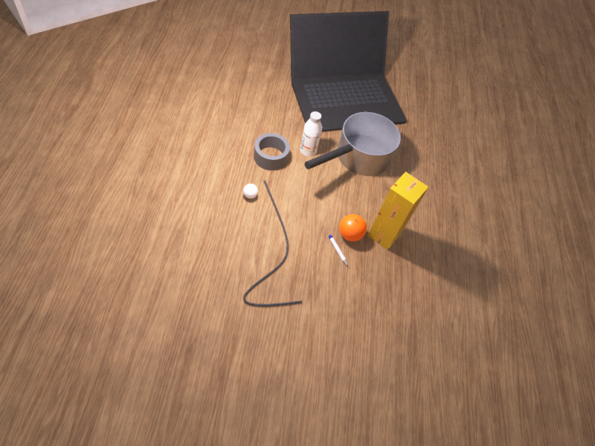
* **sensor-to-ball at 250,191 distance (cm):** 125
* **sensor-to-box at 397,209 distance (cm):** 112
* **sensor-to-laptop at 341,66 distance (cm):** 157
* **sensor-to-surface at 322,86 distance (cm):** 156
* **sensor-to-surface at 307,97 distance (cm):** 152
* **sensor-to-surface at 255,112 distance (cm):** 147
